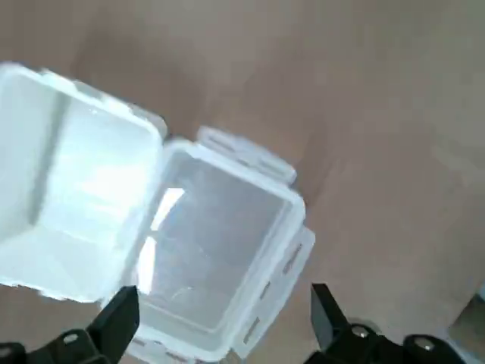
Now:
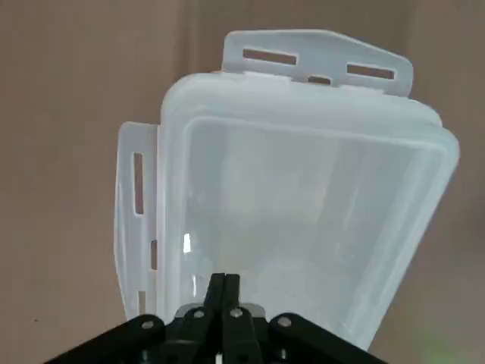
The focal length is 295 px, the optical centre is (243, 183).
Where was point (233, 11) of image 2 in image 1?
[94, 45]
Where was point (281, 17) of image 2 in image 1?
[125, 59]
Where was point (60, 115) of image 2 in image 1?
out of view
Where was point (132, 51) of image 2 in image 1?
[17, 46]
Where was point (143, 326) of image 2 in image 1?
on the gripper
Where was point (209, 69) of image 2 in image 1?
[71, 76]
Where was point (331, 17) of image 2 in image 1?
[158, 70]
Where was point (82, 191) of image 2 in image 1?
out of view
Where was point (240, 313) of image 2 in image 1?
on the gripper
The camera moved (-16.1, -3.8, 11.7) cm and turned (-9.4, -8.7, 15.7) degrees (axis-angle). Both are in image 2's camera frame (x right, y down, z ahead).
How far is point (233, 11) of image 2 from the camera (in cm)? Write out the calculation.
In image 1: (94, 45)
Lens distortion: small
Without the rotation = (94, 45) rotated by (9.4, 8.7, -15.7) degrees = (99, 36)
Parallax in x = 99 - 233 = -134 px
Pixels from centre = 99 - 243 = -144 px
Depth = (focal length * move right - pixels from centre * move ahead) / parallax = (295 * (-16.1) - (-144) * 11.7) / (-134) = (-4749.5 - (-1684.8)) / (-134) = -3064.7 / (-134) = 22.9 cm
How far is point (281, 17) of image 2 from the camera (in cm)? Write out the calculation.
In image 1: (125, 59)
Lens distortion: small
Without the rotation = (125, 59) rotated by (9.4, 8.7, -15.7) degrees = (132, 40)
Parallax in x = 132 - 281 = -149 px
Pixels from centre = 132 - 243 = -111 px
Depth = (focal length * move right - pixels from centre * move ahead) / parallax = (295 * (-16.1) - (-111) * 11.7) / (-149) = (-4749.5 - (-1298.7)) / (-149) = -3450.8 / (-149) = 23.2 cm
